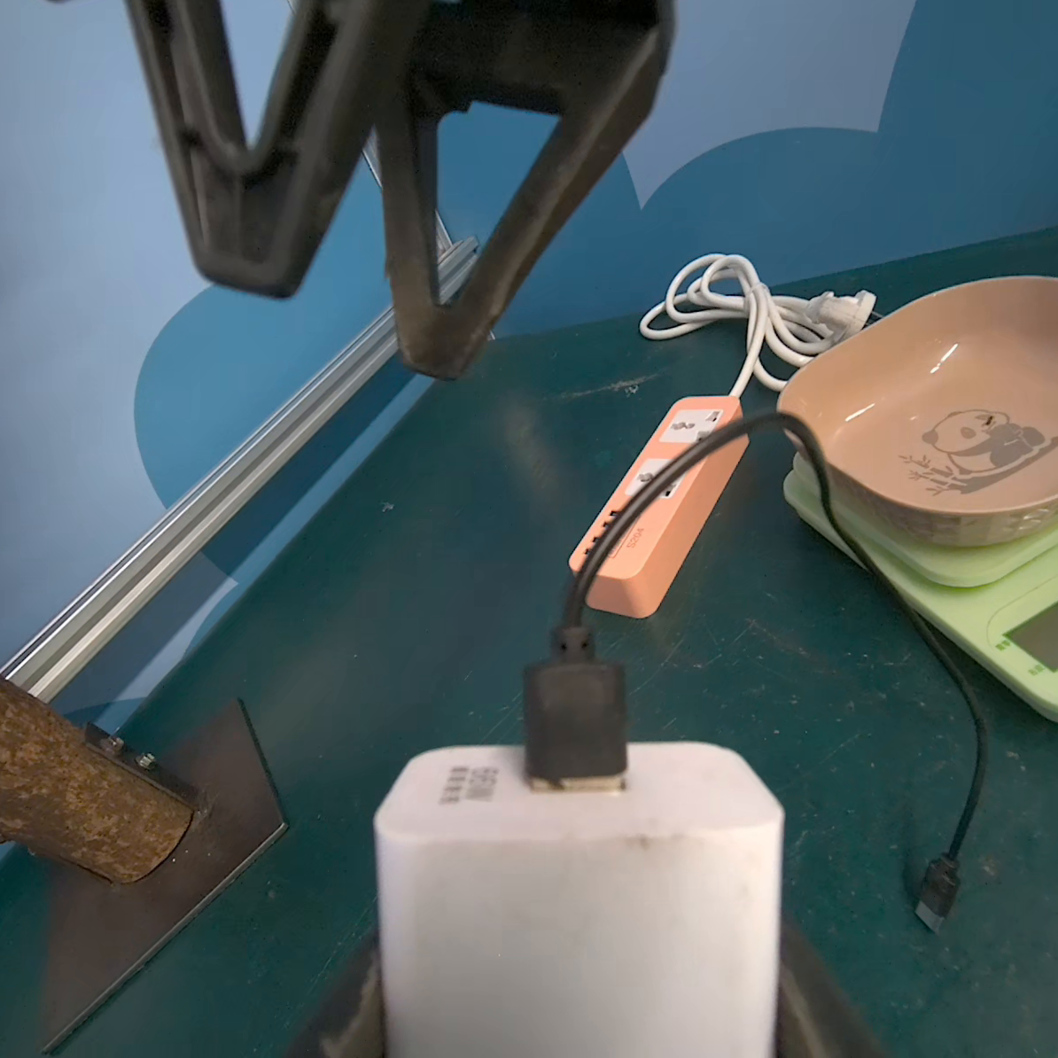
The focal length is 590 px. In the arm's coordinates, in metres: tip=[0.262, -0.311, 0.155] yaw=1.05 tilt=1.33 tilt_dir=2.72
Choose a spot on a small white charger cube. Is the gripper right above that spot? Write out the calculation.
Small white charger cube: at (579, 915)
Spot straight below the gripper: (577, 909)
Error right in the image ≈ 0.013 m
Error up in the image ≈ -0.012 m
Image right, in the arm's axes = (cos(yaw), sin(yaw)) = (cos(1.05), sin(1.05)) = (0.498, 0.867)
Image up, in the arm's axes = (-sin(yaw), cos(yaw)) = (-0.867, 0.498)
Move = error right * image right + error up * image up = 0.013 * (0.498, 0.867) + (-0.012) * (-0.867, 0.498) = (0.017, 0.005) m
New position = tip + move = (0.262, -0.311) + (0.017, 0.005) = (0.279, -0.306) m
Length of the move = sqrt(0.017^2 + 0.005^2) = 0.018 m
Lined up (within 0.02 m)? 0.018 < 0.02, so yes
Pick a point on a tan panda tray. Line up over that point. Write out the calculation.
Tan panda tray: at (1022, 391)
Spot straight below the gripper: (577, 909)
Error right in the image ≈ 0.185 m
Error up in the image ≈ 0.222 m
Image right, in the arm's axes = (cos(yaw), sin(yaw)) = (cos(1.05), sin(1.05)) = (0.498, 0.867)
Image up, in the arm's axes = (-sin(yaw), cos(yaw)) = (-0.867, 0.498)
Move = error right * image right + error up * image up = 0.185 * (0.498, 0.867) + 0.222 * (-0.867, 0.498) = (-0.100, 0.271) m
New position = tip + move = (0.262, -0.311) + (-0.100, 0.271) = (0.162, -0.040) m
Length of the move = sqrt((-0.100)^2 + 0.271^2) = 0.289 m
Lined up before the move (within 0.02 m)? 0.289 >= 0.02, so no
